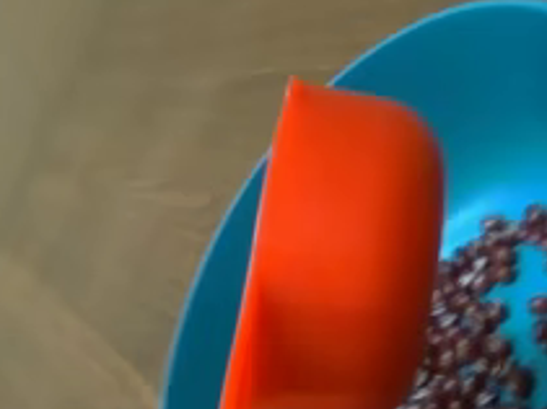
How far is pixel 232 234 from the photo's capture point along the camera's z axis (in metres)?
0.280

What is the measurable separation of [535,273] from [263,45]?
0.383 m

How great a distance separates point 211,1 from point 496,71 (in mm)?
531

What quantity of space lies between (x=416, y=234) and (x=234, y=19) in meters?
0.563

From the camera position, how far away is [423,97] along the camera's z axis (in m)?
0.258

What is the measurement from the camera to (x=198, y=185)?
580mm

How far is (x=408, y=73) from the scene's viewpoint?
9.96 inches

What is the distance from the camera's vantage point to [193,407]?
10.28 inches

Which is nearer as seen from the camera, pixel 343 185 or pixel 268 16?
pixel 343 185

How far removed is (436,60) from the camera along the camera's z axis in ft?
0.807

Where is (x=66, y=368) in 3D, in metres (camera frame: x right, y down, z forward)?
(-0.155, 0.123, 0.618)

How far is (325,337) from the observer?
126 mm

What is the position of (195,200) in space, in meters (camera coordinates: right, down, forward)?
(-0.053, -0.002, 0.572)

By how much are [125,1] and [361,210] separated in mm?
894

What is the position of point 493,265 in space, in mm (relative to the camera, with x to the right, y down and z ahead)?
(67, 19, 260)

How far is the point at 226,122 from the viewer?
58.6 centimetres

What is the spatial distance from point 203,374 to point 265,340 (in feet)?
0.491

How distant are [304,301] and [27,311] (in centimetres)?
67.2

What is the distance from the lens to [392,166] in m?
0.131
